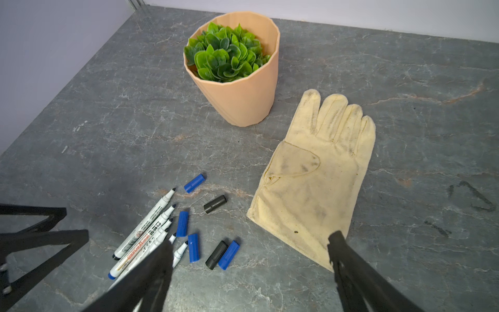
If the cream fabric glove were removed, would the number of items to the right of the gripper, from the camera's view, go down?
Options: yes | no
yes
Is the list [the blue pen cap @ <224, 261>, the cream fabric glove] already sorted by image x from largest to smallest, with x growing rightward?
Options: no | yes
no
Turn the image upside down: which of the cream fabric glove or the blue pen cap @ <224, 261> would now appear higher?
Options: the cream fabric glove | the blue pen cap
the blue pen cap
